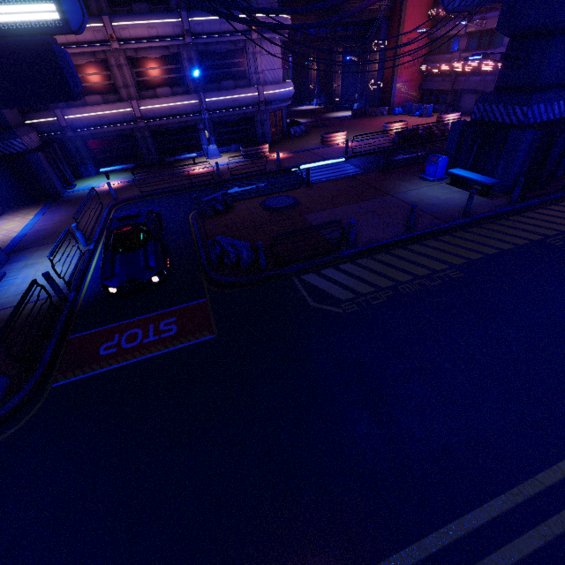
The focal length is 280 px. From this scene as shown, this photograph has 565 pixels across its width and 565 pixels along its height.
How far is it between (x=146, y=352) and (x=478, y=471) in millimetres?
7846

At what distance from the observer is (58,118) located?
19938 mm

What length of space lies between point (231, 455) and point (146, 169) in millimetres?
24298

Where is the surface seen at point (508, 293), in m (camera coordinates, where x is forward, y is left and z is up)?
(8.45, -6.75, -0.33)

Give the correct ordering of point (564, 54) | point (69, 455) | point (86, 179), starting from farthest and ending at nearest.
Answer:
point (86, 179), point (564, 54), point (69, 455)

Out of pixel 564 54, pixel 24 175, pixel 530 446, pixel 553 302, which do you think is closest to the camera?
pixel 530 446

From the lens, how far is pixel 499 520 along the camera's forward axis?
4.43 meters

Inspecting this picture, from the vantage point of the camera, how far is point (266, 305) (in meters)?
8.91

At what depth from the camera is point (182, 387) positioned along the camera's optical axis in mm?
6805

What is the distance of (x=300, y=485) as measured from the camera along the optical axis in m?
5.02

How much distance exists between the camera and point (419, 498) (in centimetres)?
473

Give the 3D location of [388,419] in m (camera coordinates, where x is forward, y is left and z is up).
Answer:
(5.80, -2.19, -2.82)

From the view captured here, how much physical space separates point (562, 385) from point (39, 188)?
88.3 ft

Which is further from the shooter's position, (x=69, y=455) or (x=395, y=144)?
(x=395, y=144)

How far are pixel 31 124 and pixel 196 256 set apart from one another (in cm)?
1885

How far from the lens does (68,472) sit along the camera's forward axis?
551cm

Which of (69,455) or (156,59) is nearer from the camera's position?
(69,455)

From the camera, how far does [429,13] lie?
3027cm

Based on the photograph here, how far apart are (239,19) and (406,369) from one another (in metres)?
8.99

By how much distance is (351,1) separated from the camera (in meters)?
29.1

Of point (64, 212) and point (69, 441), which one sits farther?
point (64, 212)

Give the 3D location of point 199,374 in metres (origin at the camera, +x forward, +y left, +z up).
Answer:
(7.07, 2.09, -2.31)

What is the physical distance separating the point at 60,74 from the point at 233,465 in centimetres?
702
